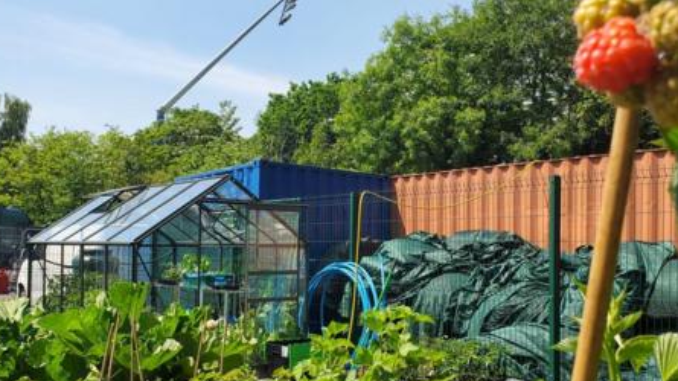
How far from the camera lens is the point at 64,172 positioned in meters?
21.5

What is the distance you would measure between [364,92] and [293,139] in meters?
17.7

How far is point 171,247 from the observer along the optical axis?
1050 centimetres

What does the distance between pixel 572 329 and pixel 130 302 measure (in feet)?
15.1

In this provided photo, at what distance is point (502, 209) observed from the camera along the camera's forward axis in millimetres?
9684

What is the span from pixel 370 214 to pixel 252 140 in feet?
105

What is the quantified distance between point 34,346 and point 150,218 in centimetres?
526

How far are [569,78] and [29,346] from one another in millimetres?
22287

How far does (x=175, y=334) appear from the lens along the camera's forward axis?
4.06 m

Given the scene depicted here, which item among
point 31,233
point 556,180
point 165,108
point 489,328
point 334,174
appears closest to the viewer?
point 556,180

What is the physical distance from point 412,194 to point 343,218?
1447 millimetres

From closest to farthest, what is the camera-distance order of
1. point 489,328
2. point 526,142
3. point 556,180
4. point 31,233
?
point 556,180 → point 489,328 → point 31,233 → point 526,142

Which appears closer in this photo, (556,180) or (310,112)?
(556,180)

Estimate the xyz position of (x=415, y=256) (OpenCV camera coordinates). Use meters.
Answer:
(1.03, 0.90, 9.12)

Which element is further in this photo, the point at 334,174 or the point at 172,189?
the point at 334,174

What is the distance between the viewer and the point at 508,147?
2154cm

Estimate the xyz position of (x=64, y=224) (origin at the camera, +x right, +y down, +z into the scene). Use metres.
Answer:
(-4.30, 0.54, 10.75)

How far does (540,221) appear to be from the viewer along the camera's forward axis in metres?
9.14

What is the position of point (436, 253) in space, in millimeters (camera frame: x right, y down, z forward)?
(1294, 839, 8925)

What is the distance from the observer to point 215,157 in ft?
104

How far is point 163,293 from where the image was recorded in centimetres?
963

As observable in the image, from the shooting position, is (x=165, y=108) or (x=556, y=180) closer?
(x=556, y=180)

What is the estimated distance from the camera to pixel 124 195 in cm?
1116
